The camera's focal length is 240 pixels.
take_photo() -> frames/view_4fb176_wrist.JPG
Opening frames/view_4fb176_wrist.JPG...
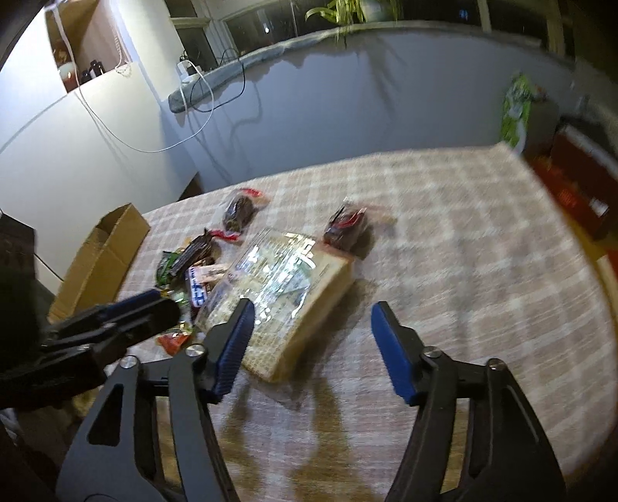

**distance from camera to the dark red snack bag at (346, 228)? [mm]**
200 mm

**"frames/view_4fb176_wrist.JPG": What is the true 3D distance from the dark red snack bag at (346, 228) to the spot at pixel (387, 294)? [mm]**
65 mm

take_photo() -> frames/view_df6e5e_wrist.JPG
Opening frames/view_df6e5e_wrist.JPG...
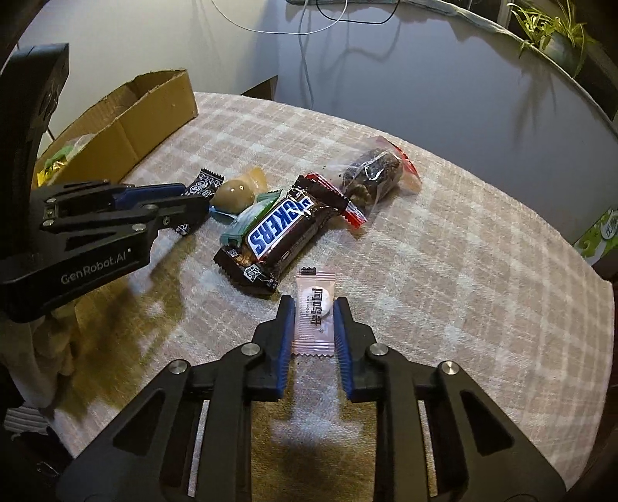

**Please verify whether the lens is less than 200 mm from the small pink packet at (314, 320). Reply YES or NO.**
YES

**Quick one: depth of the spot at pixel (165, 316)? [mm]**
121 mm

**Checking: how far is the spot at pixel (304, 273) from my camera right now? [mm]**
137 mm

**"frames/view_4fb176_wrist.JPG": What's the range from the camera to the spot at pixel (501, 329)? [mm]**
126 mm

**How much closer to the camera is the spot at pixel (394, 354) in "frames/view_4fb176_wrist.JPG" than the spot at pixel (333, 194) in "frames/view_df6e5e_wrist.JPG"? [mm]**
64 mm

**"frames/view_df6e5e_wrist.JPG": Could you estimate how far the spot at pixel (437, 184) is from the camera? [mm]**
180 mm

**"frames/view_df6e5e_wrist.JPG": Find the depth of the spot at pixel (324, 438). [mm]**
90 mm

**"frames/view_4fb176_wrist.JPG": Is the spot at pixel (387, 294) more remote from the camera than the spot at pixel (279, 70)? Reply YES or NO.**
NO

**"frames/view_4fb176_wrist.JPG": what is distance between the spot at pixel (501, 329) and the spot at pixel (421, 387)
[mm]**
123 mm

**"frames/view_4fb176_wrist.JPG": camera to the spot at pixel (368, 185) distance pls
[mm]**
272 mm

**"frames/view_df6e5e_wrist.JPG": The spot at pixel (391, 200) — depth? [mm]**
167 mm

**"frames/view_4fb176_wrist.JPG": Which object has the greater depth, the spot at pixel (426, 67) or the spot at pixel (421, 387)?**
The spot at pixel (426, 67)

